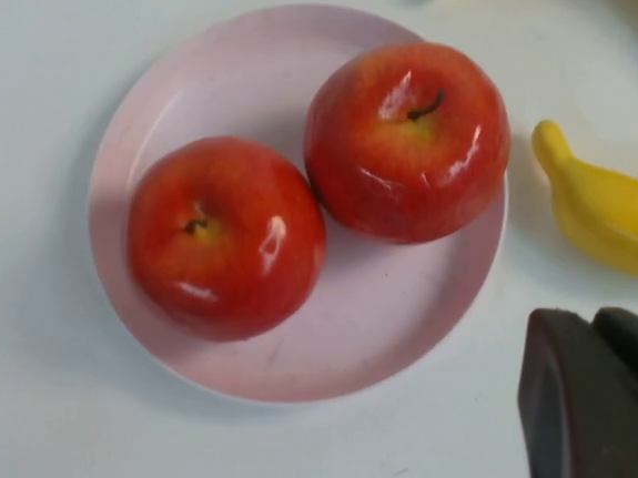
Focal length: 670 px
Edge to edge, how wide is the apple at (225, 229) in mm? Number only.

73

